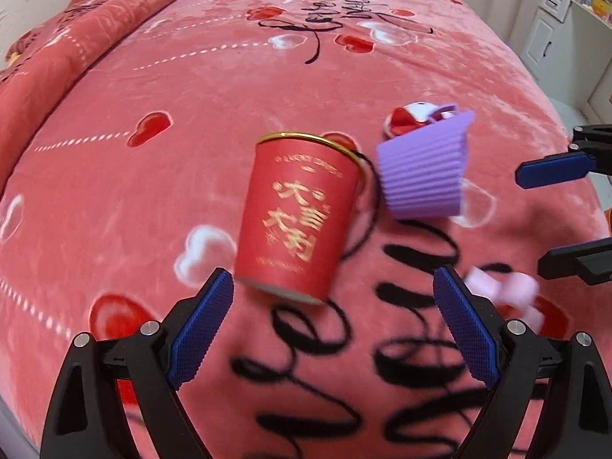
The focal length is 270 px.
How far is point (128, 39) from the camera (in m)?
0.467
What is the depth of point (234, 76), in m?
0.299
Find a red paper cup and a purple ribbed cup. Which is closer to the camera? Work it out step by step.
Red paper cup: pixel (296, 218), depth: about 12.9 cm
Purple ribbed cup: pixel (423, 169), depth: about 15.4 cm
Compare the depths: 12.9 < 15.4
Closer to the camera: red paper cup
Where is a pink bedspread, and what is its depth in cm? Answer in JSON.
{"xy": [201, 83], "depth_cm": 29.6}
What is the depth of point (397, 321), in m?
0.155
